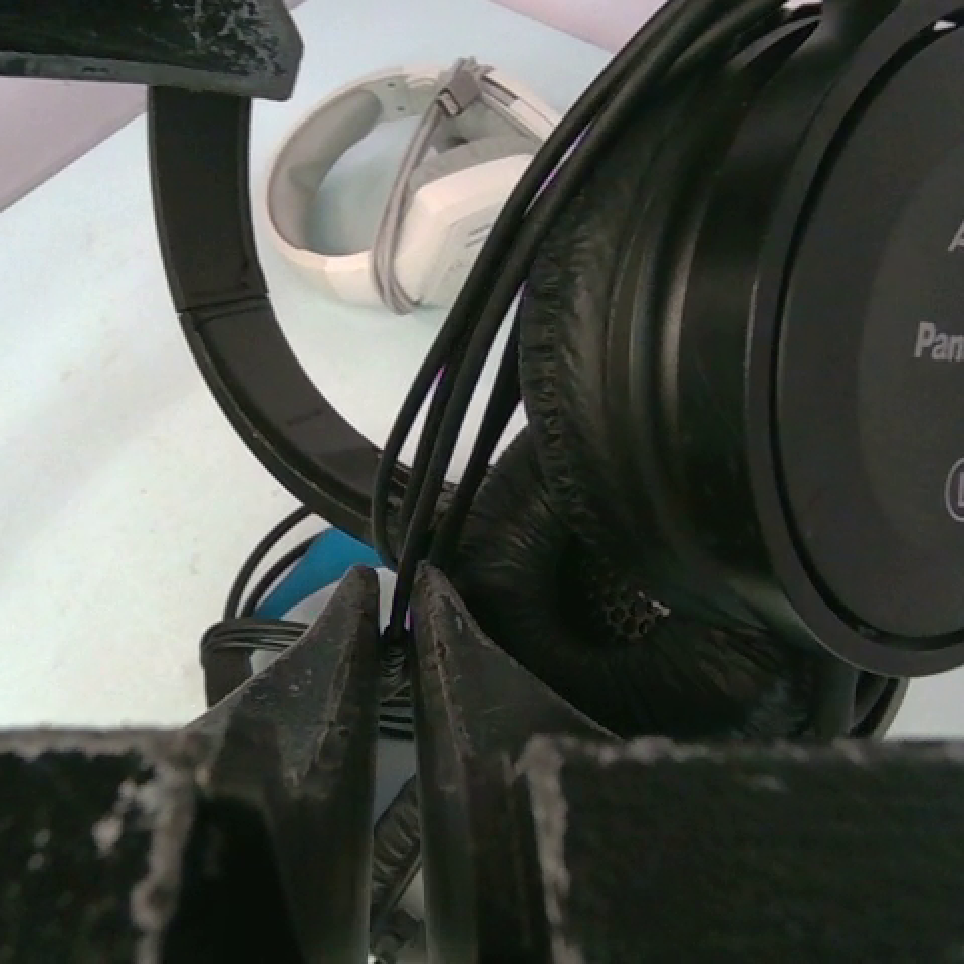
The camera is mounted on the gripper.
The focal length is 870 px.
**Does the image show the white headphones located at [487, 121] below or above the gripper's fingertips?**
above

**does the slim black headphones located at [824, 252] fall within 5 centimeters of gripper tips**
no

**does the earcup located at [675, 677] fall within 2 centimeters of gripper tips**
no

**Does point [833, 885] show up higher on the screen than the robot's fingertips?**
no

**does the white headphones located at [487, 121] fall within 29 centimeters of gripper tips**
no

